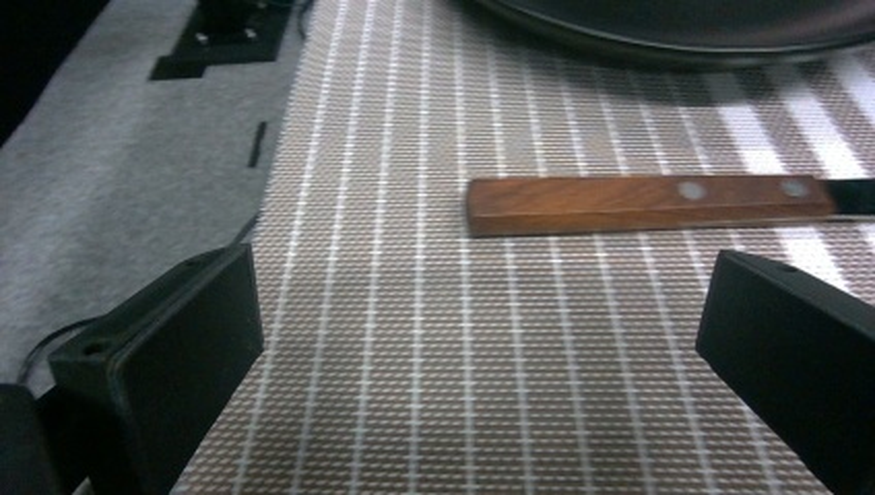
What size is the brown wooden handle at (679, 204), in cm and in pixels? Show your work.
True size ≈ 10.0 cm
Edges: (467, 207), (830, 202)
Size in pixels = √((830 − 467)² + (207 − 202)²) = 363 px
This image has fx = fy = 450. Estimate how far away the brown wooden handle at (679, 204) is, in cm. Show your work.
Depth = focal length × true size ÷ size in pixels = 450 × 10.0 ÷ 363 = 12.4 cm
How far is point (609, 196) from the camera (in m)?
0.127
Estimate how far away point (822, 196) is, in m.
0.123
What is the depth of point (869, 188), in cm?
12.9
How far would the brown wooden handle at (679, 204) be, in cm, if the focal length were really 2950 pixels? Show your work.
Depth = focal length × true size ÷ size in pixels = 2950 × 10.0 ÷ 363 = 81.3 cm
